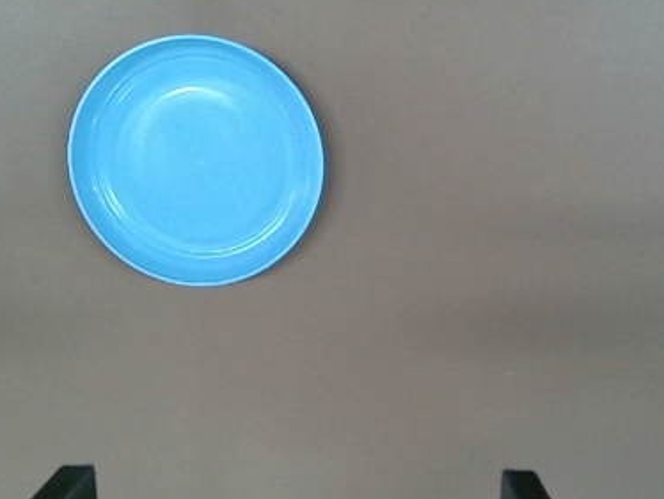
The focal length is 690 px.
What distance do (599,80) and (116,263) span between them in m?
0.42

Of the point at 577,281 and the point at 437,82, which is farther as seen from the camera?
the point at 577,281

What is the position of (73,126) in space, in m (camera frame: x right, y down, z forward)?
(-0.197, -0.094, 0.528)

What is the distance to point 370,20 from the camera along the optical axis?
0.53m

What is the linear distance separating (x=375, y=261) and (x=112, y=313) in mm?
230

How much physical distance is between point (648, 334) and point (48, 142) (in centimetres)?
53.5

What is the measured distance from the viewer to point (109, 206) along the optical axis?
1.832 ft

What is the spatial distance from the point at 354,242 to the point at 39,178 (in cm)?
26.3

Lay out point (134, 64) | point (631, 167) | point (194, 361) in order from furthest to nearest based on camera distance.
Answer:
point (194, 361)
point (631, 167)
point (134, 64)

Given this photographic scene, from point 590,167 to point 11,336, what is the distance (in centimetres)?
51.4

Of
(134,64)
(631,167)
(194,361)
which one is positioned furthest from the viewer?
(194,361)

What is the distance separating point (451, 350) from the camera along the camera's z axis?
603mm

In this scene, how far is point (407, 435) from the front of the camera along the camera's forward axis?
0.63 m

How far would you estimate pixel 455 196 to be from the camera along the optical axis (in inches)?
22.37

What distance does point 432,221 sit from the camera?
1.882 ft

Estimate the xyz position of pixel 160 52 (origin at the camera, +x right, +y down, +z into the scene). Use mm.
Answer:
(-131, -151, 526)

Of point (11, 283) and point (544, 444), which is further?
point (544, 444)

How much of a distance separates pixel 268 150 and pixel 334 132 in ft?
0.18

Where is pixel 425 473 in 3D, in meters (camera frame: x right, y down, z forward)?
(0.086, 0.206, 0.635)

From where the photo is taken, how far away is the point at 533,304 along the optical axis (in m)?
0.59

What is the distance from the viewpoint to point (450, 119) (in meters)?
0.55

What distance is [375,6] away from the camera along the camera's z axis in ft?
1.74

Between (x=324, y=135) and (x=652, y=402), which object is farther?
(x=652, y=402)
